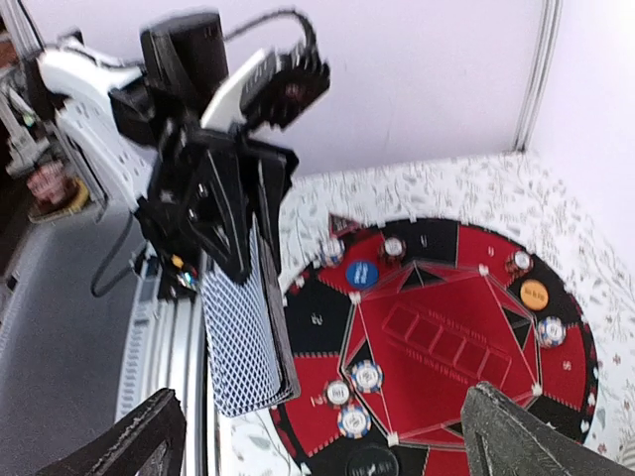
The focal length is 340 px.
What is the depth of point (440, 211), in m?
0.581
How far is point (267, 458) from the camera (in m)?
0.338
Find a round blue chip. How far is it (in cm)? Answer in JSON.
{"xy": [362, 273], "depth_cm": 50.2}
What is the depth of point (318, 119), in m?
0.652
